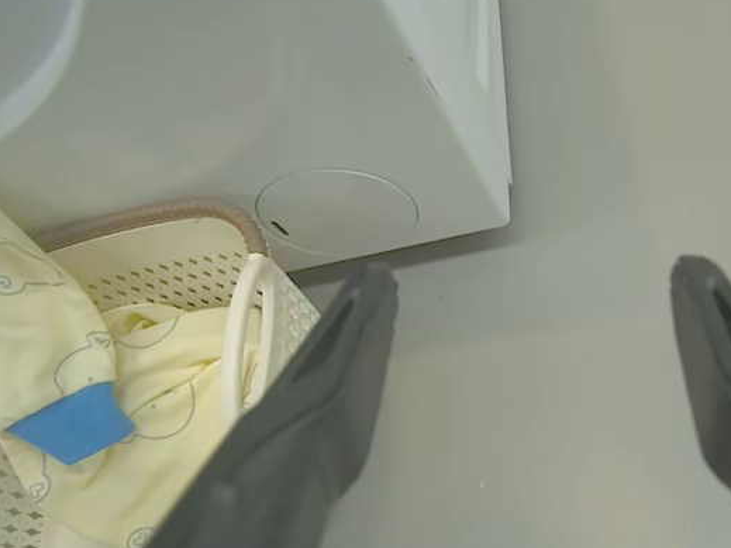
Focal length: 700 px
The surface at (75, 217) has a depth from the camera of 53 centimeters.
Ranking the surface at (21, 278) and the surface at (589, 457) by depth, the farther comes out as the surface at (21, 278).
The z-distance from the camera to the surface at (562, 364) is 48 centimeters.
